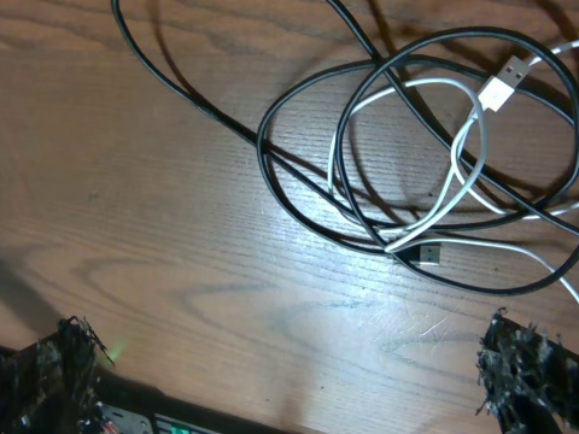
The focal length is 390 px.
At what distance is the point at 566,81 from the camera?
188mm

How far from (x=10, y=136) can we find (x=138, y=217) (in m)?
0.132

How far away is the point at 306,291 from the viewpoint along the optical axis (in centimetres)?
32.2

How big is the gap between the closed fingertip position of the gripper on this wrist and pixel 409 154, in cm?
18.5

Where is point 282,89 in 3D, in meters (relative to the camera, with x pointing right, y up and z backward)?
(-0.004, 0.081, -0.247)

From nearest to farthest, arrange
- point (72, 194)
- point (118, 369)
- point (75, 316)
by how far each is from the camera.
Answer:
point (72, 194), point (75, 316), point (118, 369)

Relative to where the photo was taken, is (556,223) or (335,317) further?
(335,317)

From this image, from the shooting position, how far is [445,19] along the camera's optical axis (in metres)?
0.207

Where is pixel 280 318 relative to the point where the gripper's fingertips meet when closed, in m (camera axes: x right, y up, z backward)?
(-0.005, -0.055, -0.250)

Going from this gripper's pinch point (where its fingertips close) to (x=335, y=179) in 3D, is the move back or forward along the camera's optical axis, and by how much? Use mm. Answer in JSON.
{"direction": "forward", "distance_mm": 171}

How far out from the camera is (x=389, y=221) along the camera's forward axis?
272mm

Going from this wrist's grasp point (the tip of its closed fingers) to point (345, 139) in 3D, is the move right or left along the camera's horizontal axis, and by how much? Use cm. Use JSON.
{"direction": "right", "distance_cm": 3.9}

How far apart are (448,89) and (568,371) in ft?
0.613

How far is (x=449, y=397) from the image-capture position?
1.103ft

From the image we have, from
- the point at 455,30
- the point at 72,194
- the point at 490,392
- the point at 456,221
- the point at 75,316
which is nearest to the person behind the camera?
the point at 490,392

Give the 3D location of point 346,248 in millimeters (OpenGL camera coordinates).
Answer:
(42, -24, -292)

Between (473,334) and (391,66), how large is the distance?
20.8 cm

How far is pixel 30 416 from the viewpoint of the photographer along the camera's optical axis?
0.076 m

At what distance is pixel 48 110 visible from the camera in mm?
304

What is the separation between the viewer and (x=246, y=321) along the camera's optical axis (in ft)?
1.174

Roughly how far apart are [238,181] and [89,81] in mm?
132

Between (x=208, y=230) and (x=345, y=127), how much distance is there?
0.466 feet

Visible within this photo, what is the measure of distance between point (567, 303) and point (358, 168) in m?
0.166

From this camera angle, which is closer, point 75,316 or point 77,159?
point 77,159

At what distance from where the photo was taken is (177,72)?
261 millimetres

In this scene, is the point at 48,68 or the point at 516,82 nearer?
the point at 516,82

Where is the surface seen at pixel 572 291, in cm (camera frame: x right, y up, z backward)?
(18.3, -4.8, -25.7)
